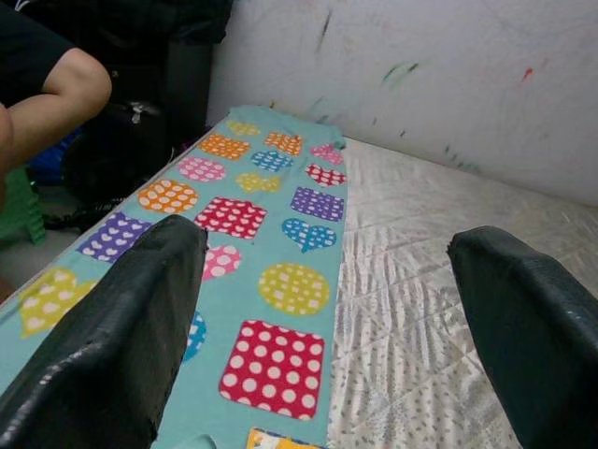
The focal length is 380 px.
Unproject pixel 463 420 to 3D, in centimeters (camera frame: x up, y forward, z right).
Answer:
(-27.3, 52.0, 22.9)

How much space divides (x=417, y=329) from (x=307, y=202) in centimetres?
40.8

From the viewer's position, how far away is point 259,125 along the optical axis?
1.262 metres

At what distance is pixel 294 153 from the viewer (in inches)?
45.23

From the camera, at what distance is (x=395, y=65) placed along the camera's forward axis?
4.330 ft

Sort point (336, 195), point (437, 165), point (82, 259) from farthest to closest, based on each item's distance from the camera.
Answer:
1. point (437, 165)
2. point (336, 195)
3. point (82, 259)

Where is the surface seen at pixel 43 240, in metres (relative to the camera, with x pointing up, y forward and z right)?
(-0.058, 1.125, -0.753)

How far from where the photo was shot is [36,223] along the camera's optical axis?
108.5cm

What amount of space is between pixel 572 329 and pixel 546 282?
0.011m

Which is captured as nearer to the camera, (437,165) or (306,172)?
(306,172)

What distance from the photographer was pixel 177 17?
1.016 metres

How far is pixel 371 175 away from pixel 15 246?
3.470 feet

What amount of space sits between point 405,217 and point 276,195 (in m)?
0.343

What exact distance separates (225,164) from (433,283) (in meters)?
0.581

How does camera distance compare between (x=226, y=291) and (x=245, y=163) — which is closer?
(x=226, y=291)

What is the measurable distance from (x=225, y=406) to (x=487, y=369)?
438 mm

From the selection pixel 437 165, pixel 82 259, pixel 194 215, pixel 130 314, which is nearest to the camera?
pixel 130 314

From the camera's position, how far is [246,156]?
1053mm

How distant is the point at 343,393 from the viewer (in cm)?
51.4

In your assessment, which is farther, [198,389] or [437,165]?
[437,165]

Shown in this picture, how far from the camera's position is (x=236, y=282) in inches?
25.40

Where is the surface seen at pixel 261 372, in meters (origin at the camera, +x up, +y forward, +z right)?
(-0.203, 0.510, -0.049)

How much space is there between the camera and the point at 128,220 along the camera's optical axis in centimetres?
71.1
